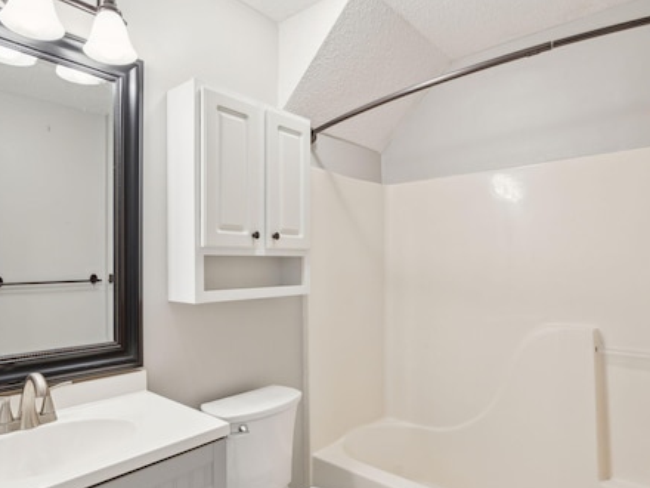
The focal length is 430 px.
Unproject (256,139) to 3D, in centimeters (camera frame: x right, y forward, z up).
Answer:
(-27, 168, 40)

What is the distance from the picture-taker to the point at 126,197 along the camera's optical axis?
142cm

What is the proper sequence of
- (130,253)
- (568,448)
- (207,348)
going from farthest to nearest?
(568,448) → (207,348) → (130,253)

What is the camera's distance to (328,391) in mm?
2199

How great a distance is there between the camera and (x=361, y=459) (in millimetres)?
2249

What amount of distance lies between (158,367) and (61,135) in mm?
848

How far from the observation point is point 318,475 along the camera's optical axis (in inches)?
79.7

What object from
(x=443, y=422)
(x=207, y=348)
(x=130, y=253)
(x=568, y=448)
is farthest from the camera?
(x=443, y=422)

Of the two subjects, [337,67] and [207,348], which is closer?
[207,348]

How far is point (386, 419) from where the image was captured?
254cm

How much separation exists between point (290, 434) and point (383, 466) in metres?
0.90

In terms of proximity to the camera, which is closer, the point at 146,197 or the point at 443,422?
the point at 146,197

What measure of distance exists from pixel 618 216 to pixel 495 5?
3.51 feet

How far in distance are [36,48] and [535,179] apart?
210 cm

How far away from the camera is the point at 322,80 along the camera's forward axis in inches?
82.2

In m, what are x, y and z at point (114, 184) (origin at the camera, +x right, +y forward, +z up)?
(-0.71, 1.41, 0.20)

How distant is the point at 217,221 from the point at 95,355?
601mm

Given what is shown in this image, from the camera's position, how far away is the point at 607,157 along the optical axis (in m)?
2.03

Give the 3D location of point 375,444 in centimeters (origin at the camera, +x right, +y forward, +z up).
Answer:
(27, 236, -110)

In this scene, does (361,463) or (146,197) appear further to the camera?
(361,463)

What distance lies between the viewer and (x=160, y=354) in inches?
59.9

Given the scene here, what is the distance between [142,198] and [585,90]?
6.69 feet

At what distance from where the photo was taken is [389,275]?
265 cm
